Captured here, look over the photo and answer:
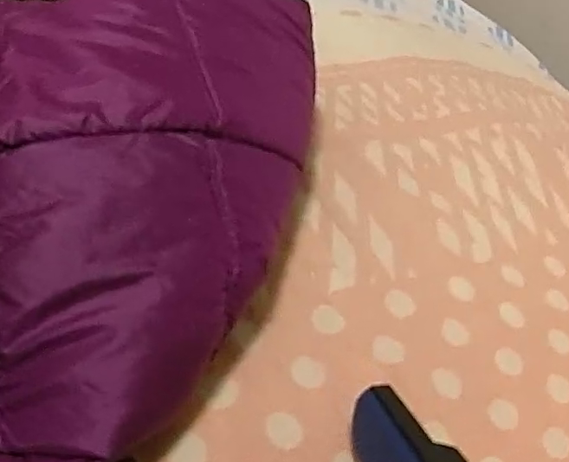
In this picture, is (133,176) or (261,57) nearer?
(133,176)

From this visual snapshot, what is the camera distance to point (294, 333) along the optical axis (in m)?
0.144

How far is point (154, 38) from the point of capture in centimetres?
14.3

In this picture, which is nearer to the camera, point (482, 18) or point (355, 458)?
point (355, 458)

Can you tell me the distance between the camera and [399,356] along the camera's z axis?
0.144 m

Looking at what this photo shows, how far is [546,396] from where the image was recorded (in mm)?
141

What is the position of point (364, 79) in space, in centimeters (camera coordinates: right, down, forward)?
(4.4, -7.9, 27.0)

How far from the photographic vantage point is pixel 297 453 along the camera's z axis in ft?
0.385

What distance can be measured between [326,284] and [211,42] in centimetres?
8.0

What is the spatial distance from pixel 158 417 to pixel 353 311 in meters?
0.071

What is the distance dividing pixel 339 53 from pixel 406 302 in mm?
180

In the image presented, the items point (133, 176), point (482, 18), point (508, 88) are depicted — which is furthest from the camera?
point (482, 18)

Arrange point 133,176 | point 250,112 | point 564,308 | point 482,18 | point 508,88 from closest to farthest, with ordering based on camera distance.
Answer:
point 133,176 → point 250,112 → point 564,308 → point 508,88 → point 482,18

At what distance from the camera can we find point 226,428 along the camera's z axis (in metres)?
0.120

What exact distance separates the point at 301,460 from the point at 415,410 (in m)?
0.034

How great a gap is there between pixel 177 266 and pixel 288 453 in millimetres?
51

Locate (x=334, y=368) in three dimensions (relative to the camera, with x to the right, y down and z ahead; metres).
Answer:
(0.014, 0.036, 0.138)

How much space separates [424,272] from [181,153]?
9.1cm

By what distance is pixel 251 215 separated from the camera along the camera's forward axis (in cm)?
12.9

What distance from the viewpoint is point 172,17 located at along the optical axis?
0.497 feet

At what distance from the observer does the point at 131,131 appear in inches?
4.75

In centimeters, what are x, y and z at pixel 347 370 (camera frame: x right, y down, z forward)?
(1.8, 3.7, 13.8)

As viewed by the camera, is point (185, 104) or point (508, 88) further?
point (508, 88)
